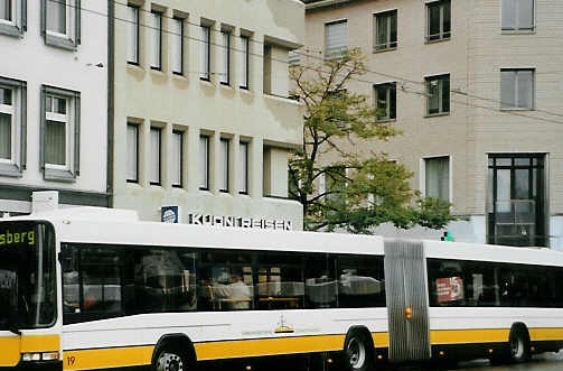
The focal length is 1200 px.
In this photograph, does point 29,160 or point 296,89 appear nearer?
point 29,160

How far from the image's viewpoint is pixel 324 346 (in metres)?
23.9

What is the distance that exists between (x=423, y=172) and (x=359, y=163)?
8294mm

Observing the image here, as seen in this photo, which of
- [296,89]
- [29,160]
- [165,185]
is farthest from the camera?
[296,89]

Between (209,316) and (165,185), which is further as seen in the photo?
(165,185)

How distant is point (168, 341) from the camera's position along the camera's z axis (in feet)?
66.0

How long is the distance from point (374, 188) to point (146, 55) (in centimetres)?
1027

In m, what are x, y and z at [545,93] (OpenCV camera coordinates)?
(9.87, -3.42, 45.41)

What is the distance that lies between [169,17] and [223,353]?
12.1 meters

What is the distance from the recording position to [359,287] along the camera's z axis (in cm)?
2529

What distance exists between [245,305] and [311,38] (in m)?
29.4

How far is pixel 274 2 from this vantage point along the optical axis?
35038 mm

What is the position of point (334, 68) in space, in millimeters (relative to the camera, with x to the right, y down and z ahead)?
(1707, -3781, 39352)

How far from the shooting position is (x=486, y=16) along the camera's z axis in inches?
1803

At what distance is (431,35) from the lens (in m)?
46.7

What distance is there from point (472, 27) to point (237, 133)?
15.7 m

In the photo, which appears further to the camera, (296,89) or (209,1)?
(296,89)

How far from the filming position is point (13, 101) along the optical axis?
84.8 ft

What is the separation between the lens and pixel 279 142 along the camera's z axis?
115ft

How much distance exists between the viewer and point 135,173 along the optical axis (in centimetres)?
2979

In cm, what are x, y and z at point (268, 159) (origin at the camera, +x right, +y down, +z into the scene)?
(-39, -75, 3521)

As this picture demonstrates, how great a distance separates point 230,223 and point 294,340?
974 cm

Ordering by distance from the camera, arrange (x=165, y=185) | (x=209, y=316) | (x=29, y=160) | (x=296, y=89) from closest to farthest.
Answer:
(x=209, y=316), (x=29, y=160), (x=165, y=185), (x=296, y=89)
